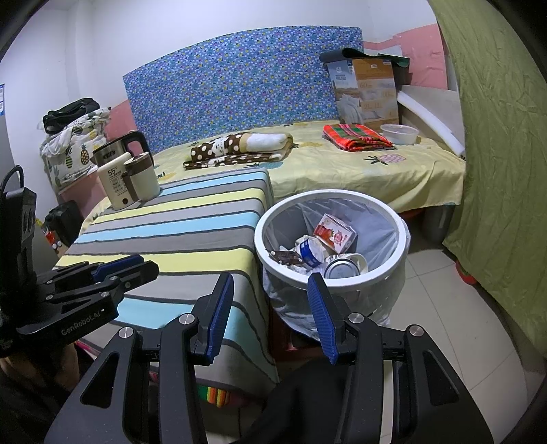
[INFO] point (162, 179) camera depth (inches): 36
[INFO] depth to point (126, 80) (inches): 45
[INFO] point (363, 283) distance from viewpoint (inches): 9
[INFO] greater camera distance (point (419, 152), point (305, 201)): point (419, 152)
